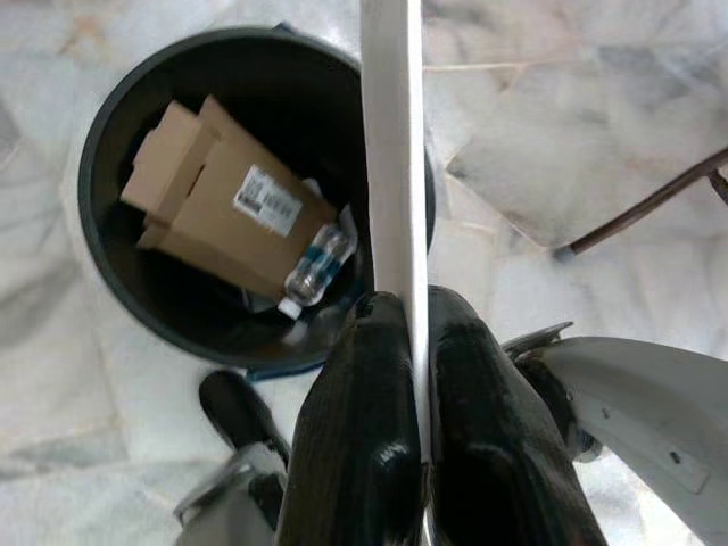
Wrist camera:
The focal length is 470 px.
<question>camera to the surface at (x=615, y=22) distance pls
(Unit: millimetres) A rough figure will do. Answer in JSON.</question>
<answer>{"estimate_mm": 847}</answer>
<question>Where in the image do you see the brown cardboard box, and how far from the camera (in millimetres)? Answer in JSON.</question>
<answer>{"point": [217, 205], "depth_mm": 474}</answer>
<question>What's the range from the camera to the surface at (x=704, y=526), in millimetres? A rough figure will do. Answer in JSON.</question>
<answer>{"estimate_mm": 203}</answer>
